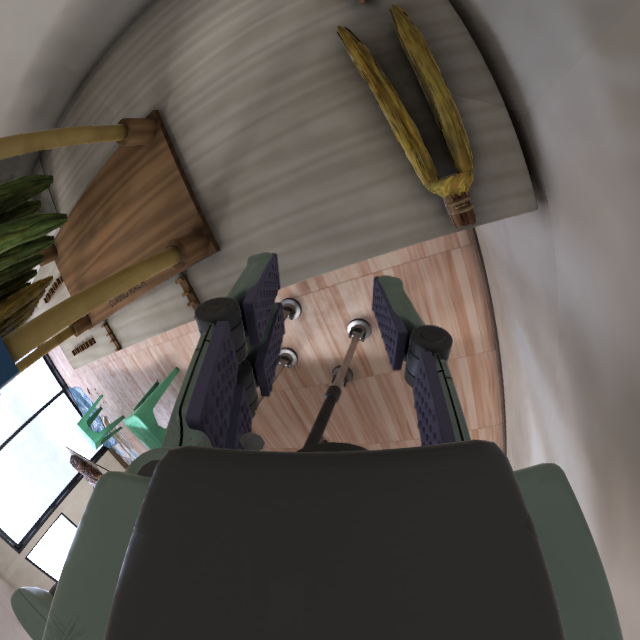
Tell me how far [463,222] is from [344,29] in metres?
0.220

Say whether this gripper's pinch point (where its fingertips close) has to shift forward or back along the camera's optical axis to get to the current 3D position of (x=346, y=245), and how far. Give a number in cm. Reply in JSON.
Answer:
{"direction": "forward", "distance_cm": 19.7}

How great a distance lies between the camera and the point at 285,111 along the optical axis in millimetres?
275

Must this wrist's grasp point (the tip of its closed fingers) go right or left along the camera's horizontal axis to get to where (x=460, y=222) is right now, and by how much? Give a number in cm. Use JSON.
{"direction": "right", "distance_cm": 12.7}

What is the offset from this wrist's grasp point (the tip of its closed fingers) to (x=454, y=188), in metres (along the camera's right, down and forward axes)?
(0.117, -0.115, 0.104)

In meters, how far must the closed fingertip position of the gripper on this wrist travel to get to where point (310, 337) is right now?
1.194

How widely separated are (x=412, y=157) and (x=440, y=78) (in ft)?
0.262

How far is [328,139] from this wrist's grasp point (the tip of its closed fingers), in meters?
0.236

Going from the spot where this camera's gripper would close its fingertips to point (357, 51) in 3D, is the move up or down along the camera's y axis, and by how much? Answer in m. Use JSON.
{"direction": "up", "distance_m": 0.231}

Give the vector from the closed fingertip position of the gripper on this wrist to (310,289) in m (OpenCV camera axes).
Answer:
(-0.041, -0.119, 1.081)

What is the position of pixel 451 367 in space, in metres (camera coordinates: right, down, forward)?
(0.553, 0.200, 1.186)

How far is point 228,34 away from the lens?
0.237 m

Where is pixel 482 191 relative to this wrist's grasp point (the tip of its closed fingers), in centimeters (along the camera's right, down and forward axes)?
(16.1, -12.6, 12.5)

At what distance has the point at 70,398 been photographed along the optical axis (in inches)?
112.48

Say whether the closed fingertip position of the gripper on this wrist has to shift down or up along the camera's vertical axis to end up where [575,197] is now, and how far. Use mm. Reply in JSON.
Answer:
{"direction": "up", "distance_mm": 97}

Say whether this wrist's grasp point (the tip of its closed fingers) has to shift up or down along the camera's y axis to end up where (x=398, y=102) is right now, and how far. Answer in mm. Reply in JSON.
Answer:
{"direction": "up", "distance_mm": 182}

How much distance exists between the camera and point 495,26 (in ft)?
0.467

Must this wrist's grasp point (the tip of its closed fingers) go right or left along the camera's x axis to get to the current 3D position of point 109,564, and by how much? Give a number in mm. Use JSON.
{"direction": "left", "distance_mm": 33}

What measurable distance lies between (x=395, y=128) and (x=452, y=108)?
54 mm

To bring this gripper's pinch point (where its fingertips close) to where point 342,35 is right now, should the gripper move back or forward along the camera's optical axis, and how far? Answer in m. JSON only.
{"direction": "forward", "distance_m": 0.060}
